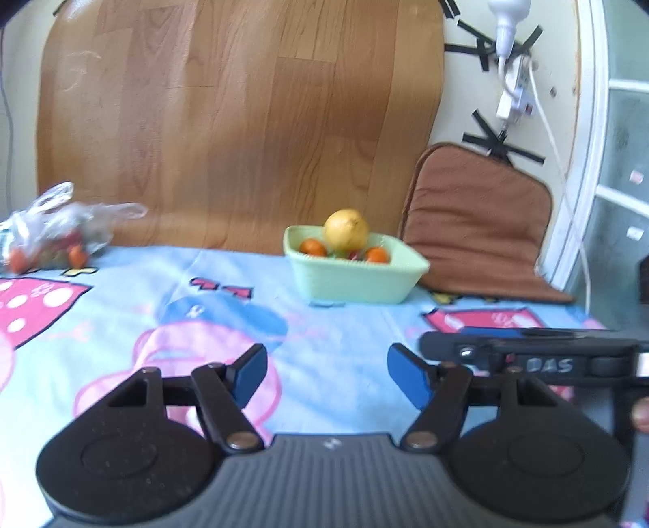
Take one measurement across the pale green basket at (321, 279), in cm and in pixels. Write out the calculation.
Physical span: about 15.7 cm
Edges: (290, 262), (429, 268)
Apparent span = sqrt((429 - 290)^2 + (268 - 262)^2) = 139 px
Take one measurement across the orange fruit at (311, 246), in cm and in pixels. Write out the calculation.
Physical span: about 3.9 cm
Edges: (299, 244), (326, 249)
Apparent span = sqrt((326 - 299)^2 + (249 - 244)^2) = 27 px
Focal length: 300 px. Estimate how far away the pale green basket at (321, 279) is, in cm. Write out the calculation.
Distance = focal length * physical span / apparent span = 300 * 15.7 / 139 = 33.9 cm
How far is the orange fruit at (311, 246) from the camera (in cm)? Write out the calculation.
Distance = focal length * physical span / apparent span = 300 * 3.9 / 27 = 43.3 cm
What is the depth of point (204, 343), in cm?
24.2
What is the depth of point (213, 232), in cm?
47.7
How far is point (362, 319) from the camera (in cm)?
32.0
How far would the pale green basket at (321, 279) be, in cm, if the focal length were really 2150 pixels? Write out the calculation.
Distance = focal length * physical span / apparent span = 2150 * 15.7 / 139 = 242.8 cm
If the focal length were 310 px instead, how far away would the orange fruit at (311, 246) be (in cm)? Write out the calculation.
Distance = focal length * physical span / apparent span = 310 * 3.9 / 27 = 44.8 cm
